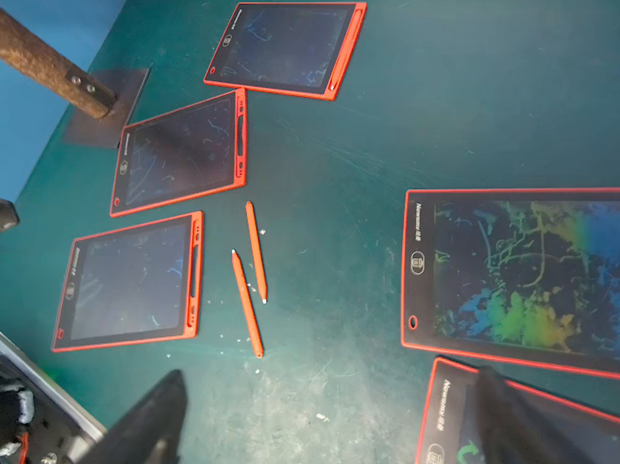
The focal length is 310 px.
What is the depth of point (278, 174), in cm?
39.7
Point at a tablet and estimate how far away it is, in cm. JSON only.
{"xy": [563, 279], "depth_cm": 27.3}
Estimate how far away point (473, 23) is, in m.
0.379
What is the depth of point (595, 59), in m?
0.323
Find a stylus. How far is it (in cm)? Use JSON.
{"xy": [235, 260], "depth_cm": 37.4}
